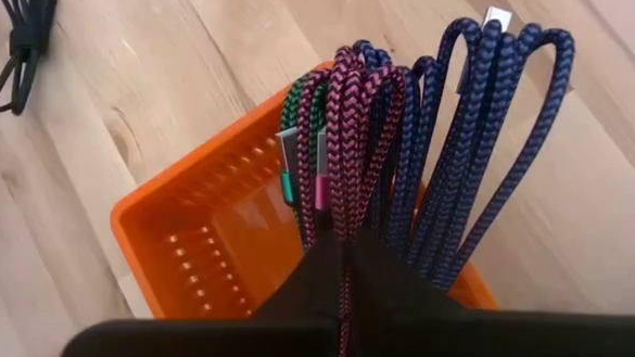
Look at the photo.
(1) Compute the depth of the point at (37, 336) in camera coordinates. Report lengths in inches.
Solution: 9.2 in.
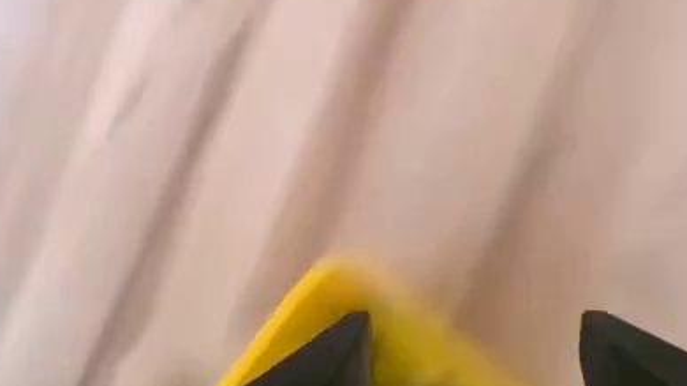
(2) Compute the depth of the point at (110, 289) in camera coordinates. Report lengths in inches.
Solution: 11.4 in.
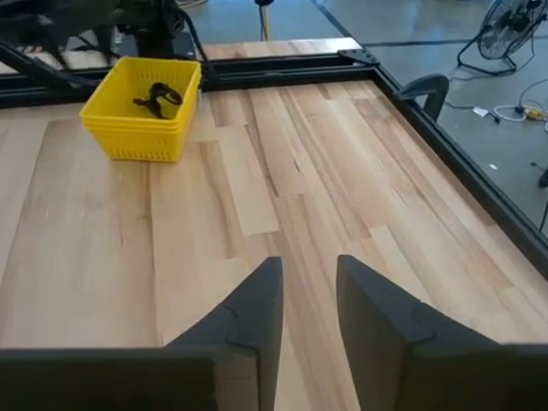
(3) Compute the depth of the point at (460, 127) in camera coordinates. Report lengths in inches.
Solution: 82.9 in.
